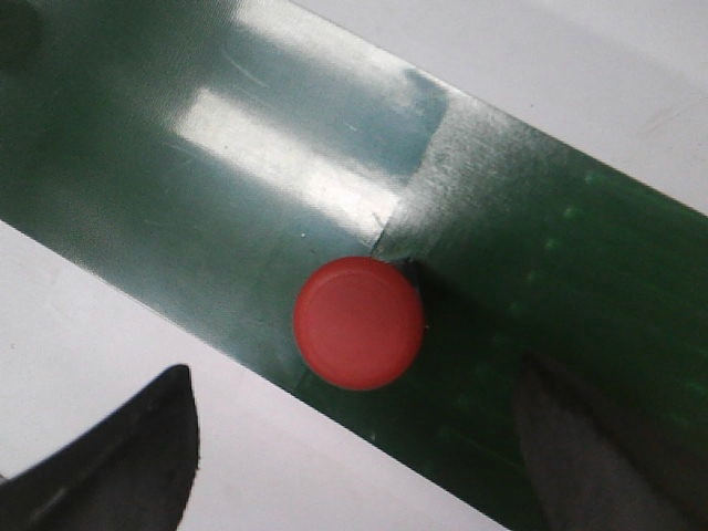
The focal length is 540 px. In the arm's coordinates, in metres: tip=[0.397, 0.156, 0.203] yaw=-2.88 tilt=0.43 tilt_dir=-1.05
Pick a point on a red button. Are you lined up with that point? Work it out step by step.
Red button: pixel (360, 323)
Where the gripper would land: (365, 399)
Gap right in the image: about -0.001 m
Gap up in the image: about 0.016 m
Image right, in the arm's axes = (cos(yaw), sin(yaw)) = (cos(-2.88), sin(-2.88)) = (-0.966, -0.259)
Image up, in the arm's axes = (-sin(yaw), cos(yaw)) = (0.259, -0.966)
Move = gap right * image right + gap up * image up = -0.001 * (-0.966, -0.259) + 0.016 * (0.259, -0.966) = (0.005, -0.015) m
Target = tip + move = (0.397, 0.156) + (0.005, -0.015) = (0.402, 0.141) m
Distance to move = sqrt(0.005^2 + (-0.015)^2) = 0.016 m
Lined up (within 0.02 m)? 0.016 < 0.02, so yes
